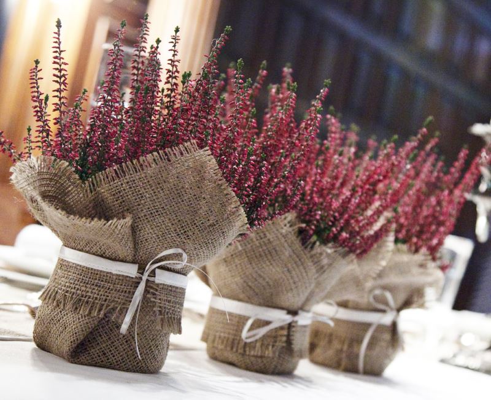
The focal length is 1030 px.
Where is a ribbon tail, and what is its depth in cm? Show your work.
Location: (132, 307)
Edges: (121, 334), (144, 280)
Size in pixels = sqrt((144 - 121)**2 + (334 - 280)**2) = 59 px
Physical size ~ 4.4 cm
Depth = focal length * physical size / size in pixels = 1030 * 4.4 / 59 = 76.8 cm
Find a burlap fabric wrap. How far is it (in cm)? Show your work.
Location: (131, 237)
Edges: (66, 358), (188, 143)
Size in pixels = sqrt((188 - 66)**2 + (358 - 143)**2) = 247 px
Physical size ~ 18.7 cm
Depth = focal length * physical size / size in pixels = 1030 * 18.7 / 247 = 78.0 cm
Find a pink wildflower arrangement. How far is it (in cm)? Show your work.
Location: (264, 144)
Edges: (263, 62), (268, 219)
Size in pixels = sqrt((268 - 263)**2 + (219 - 62)**2) = 157 px
Physical size ~ 13.2 cm
Depth = focal length * physical size / size in pixels = 1030 * 13.2 / 157 = 86.6 cm
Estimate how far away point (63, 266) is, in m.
0.78
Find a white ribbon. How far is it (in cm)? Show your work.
Location: (134, 274)
Edges: (58, 256), (219, 291)
Size in pixels = sqrt((219 - 58)**2 + (291 - 256)**2) = 165 px
Physical size ~ 12.5 cm
Depth = focal length * physical size / size in pixels = 1030 * 12.5 / 165 = 78.0 cm
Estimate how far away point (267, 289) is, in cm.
94.6
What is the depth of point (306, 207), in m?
0.94
